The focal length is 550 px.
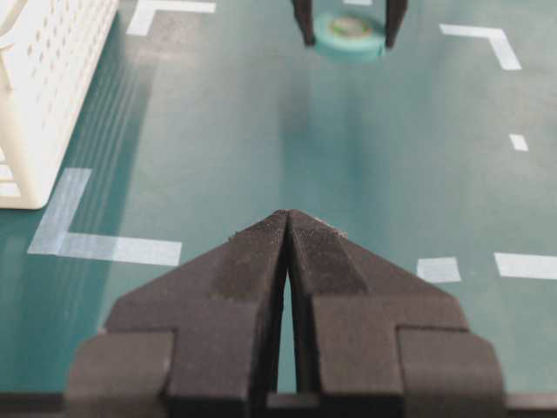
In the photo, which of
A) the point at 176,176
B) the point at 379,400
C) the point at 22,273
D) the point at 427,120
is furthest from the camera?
the point at 427,120

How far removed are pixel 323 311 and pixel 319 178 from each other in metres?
0.302

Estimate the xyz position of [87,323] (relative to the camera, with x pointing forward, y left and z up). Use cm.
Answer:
(28.8, 9.5, -6.2)

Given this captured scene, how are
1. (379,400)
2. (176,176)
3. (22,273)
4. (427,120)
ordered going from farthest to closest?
(427,120), (176,176), (22,273), (379,400)

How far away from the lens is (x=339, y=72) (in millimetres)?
465

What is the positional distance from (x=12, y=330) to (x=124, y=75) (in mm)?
229

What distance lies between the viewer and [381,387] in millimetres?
67

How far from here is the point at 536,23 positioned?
553 millimetres

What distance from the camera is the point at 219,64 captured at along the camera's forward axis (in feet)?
1.505

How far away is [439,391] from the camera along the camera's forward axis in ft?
0.218

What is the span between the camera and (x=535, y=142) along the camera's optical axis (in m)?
0.423

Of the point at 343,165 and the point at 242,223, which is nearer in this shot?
the point at 242,223

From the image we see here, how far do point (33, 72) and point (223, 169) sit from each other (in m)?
0.132

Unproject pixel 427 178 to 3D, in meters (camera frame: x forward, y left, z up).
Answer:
(0.385, -0.111, 0.019)

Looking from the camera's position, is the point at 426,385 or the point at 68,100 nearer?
the point at 426,385

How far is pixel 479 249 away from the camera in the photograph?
345mm

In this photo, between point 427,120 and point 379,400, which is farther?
point 427,120

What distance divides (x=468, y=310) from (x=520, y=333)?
30 mm

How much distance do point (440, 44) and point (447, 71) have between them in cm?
4.4

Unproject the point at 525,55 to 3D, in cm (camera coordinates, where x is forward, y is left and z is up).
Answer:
(51.0, -23.8, 13.9)

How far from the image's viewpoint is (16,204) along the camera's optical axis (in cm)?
32.8

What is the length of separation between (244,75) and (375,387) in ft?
1.331

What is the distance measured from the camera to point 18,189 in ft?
1.046
